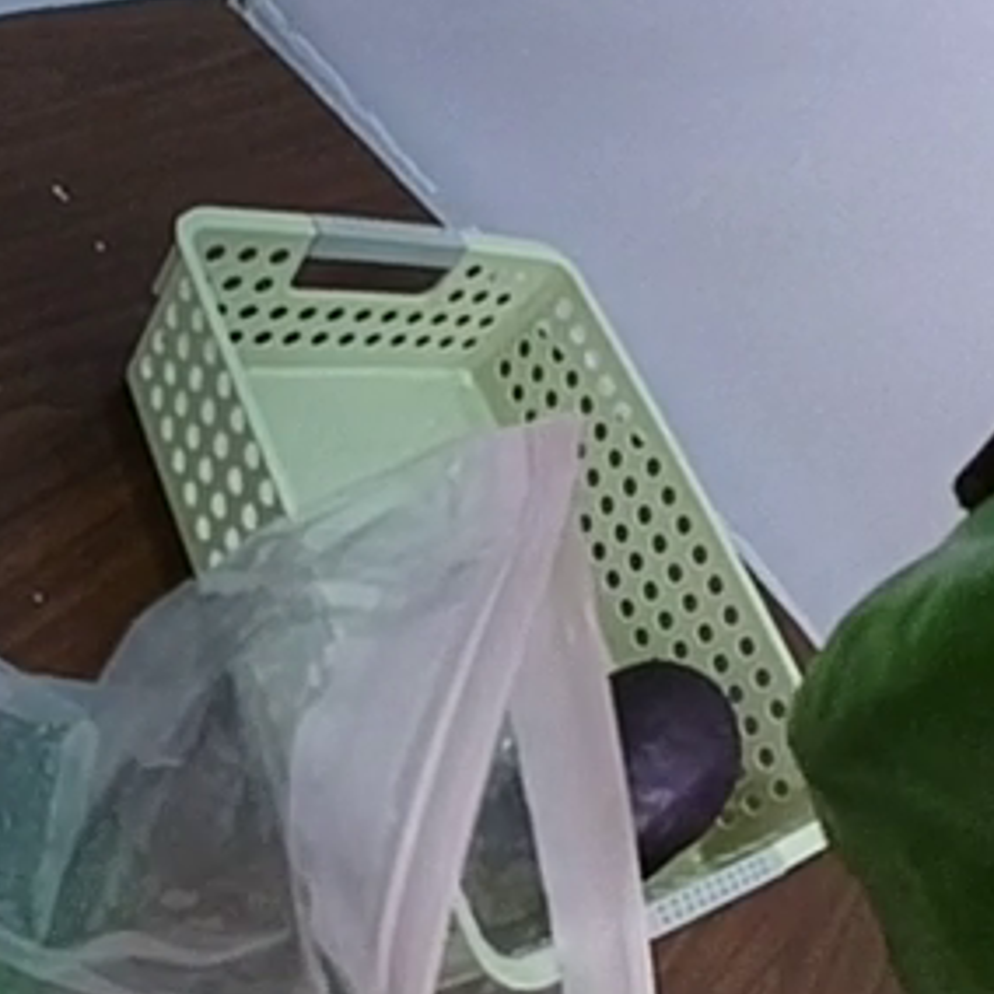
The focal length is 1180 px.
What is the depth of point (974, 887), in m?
0.10
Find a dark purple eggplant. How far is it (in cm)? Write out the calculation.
Pixel: (677, 712)
Edge pixels: (667, 662), (697, 838)
Size in pixels = √((697 - 667)² + (838 - 662)²) = 179 px
Physical size ≈ 6.8 cm
Depth = focal length × physical size / size in pixels = 1180 × 6.8 / 179 = 44.8 cm
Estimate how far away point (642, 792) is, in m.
0.40
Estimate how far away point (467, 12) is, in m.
0.65
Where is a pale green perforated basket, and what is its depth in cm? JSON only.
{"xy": [348, 393], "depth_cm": 53.1}
